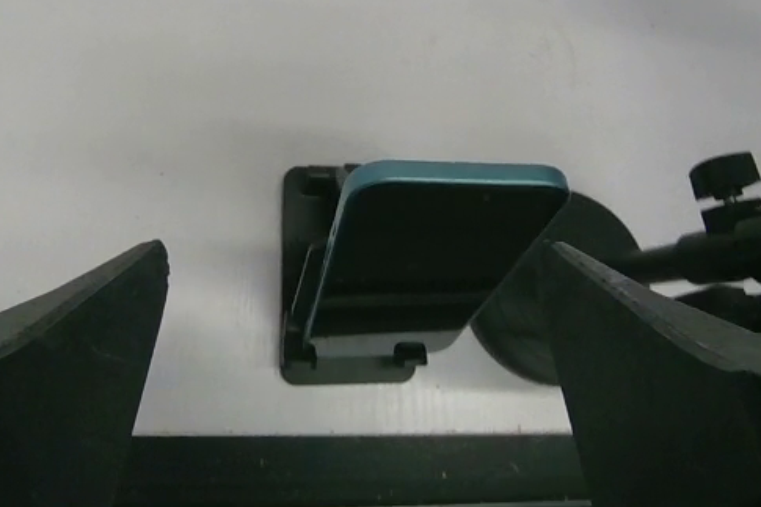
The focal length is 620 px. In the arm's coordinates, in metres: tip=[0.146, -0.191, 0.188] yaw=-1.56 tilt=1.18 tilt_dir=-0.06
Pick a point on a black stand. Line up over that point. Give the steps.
Black stand: pixel (303, 350)
Going straight down, the gripper lands at: (310, 300)
Gap right in the image ≈ 0.002 m
Gap up in the image ≈ -0.018 m
Image right, in the arm's axes = (cos(yaw), sin(yaw)) = (cos(-1.56), sin(-1.56)) = (0.011, -1.000)
Image up, in the arm's axes = (-sin(yaw), cos(yaw)) = (1.000, 0.011)
Move = gap right · image right + gap up · image up = 0.002 · (0.011, -1.000) + (-0.018) · (1.000, 0.011) = (-0.018, -0.002) m
New position = tip + move = (0.146, -0.191) + (-0.018, -0.002) = (0.128, -0.193) m
Length of the move = √((-0.018)² + (-0.002)²) = 0.018 m
Lined up before moving (within 0.02 m)? 0.018 < 0.02, so yes
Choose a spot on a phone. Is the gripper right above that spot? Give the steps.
Phone: pixel (441, 245)
Going straight down, the gripper lands at: (310, 300)
Gap right in the image ≈ 0.041 m
Gap up in the image ≈ 0.016 m
Image right, in the arm's axes = (cos(yaw), sin(yaw)) = (cos(-1.56), sin(-1.56)) = (0.011, -1.000)
Image up, in the arm's axes = (-sin(yaw), cos(yaw)) = (1.000, 0.011)
Move = gap right · image right + gap up · image up = 0.041 · (0.011, -1.000) + 0.016 · (1.000, 0.011) = (0.016, -0.041) m
New position = tip + move = (0.146, -0.191) + (0.016, -0.041) = (0.162, -0.232) m
Length of the move = √(0.016² + (-0.041)²) = 0.044 m
Lined up (within 0.02 m)? 0.044 ≥ 0.02, so no
